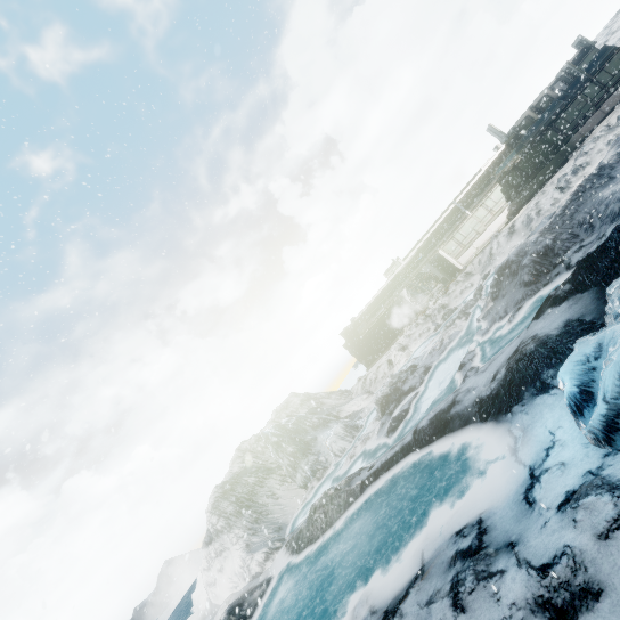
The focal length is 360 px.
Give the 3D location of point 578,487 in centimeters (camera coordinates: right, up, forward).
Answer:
(480, -319, 668)

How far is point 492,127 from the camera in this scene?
117ft

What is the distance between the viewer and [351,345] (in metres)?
40.5

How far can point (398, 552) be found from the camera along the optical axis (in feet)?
35.9

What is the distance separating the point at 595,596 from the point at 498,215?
32.1 metres

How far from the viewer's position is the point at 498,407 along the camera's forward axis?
1155cm

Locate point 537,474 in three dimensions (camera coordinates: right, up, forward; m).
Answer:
(4.91, -3.57, 8.02)

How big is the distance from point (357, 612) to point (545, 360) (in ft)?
28.8

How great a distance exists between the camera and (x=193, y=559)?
156 ft

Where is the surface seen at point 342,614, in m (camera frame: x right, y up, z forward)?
(0.97, -9.16, 10.85)

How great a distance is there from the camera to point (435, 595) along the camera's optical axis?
24.9ft

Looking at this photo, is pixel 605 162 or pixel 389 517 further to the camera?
pixel 605 162

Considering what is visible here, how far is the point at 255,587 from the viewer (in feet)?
60.7

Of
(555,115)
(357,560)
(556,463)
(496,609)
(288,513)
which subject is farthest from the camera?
(555,115)

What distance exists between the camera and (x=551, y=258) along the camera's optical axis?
16815mm

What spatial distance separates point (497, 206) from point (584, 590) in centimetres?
3214

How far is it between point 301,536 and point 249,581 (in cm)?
598

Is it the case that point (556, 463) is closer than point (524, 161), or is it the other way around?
point (556, 463)

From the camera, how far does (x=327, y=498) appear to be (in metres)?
18.0

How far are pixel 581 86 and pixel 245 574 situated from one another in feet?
136

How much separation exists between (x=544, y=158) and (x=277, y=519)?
3418 cm

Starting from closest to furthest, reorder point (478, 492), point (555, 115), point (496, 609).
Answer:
point (496, 609)
point (478, 492)
point (555, 115)
